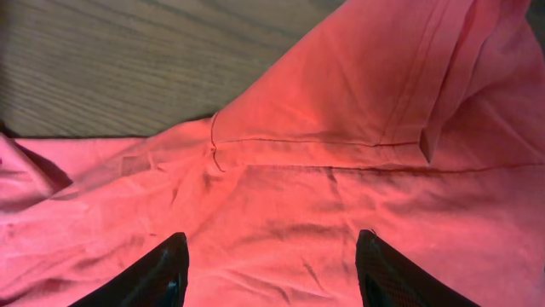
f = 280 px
* **distance, fingertips to the red cloth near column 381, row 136:** 10.1 cm.
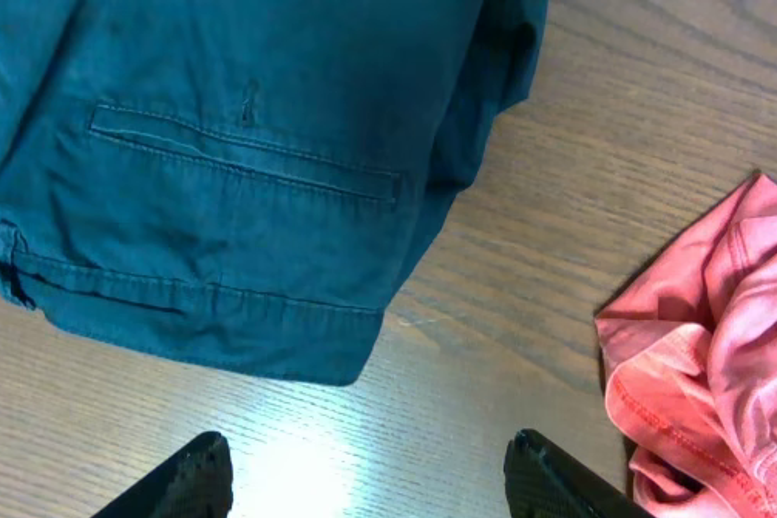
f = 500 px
* **distance, fingertips to the red cloth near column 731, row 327:** 25.4 cm.
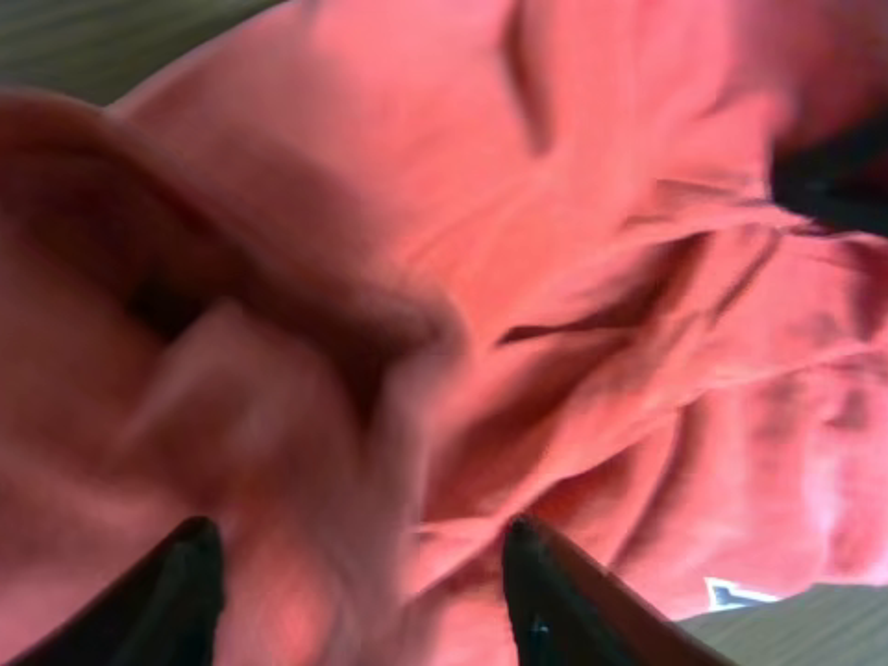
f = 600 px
* **distance, fingertips to the red cloth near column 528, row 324:** 12.0 cm.
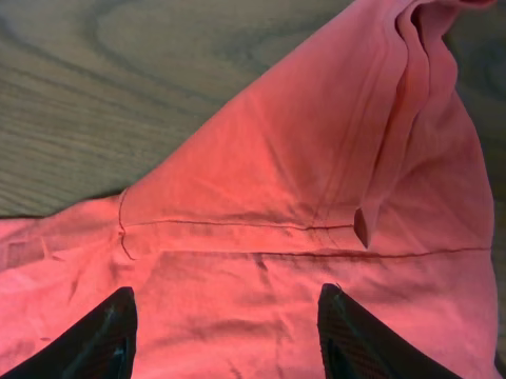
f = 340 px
* **distance, fingertips to the garment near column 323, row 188:** 10.3 cm.
